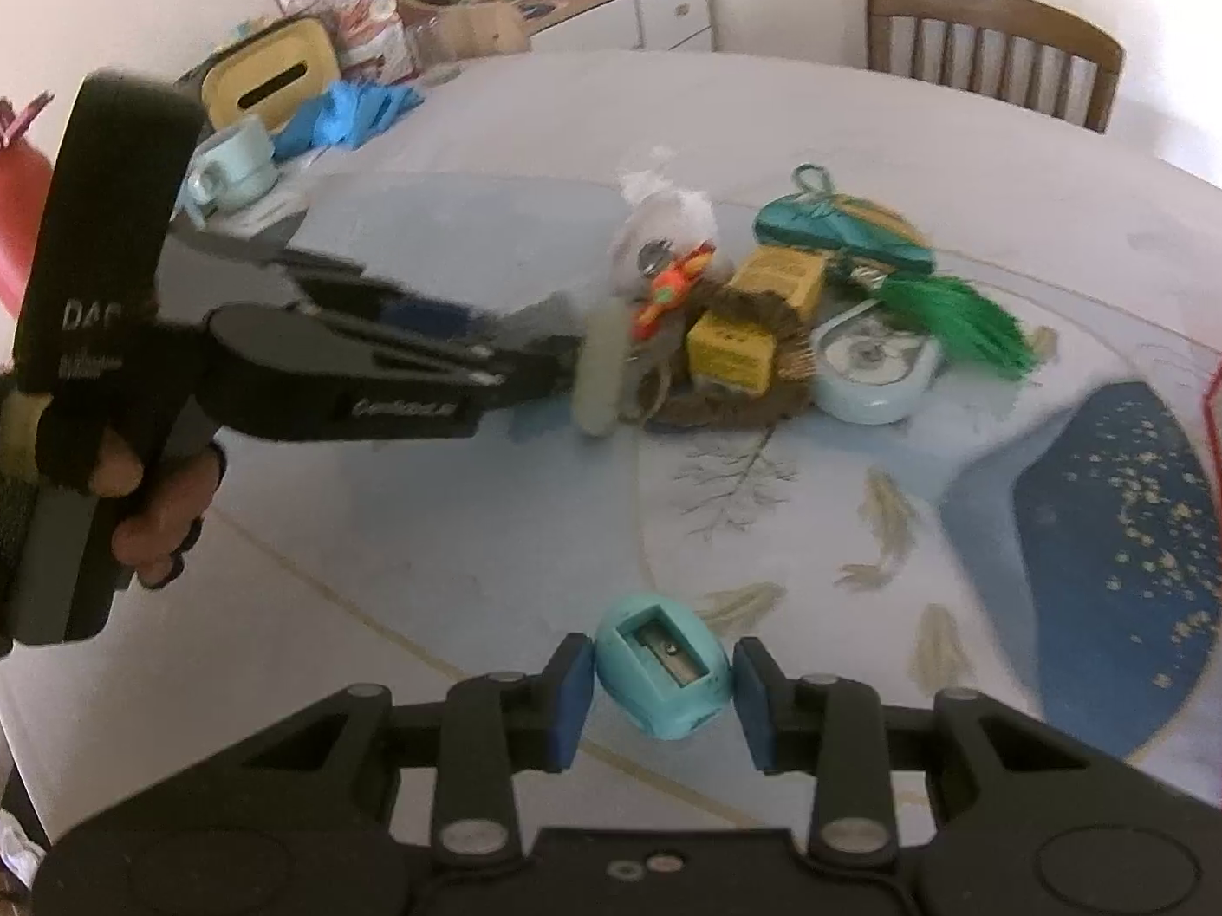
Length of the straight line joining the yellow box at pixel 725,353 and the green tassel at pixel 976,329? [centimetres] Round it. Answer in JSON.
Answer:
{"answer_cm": 12}
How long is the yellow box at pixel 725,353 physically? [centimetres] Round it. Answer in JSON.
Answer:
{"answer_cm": 3}
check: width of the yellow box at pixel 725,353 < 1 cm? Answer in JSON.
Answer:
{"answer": false}
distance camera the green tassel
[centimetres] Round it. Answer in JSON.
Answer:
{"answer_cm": 25}
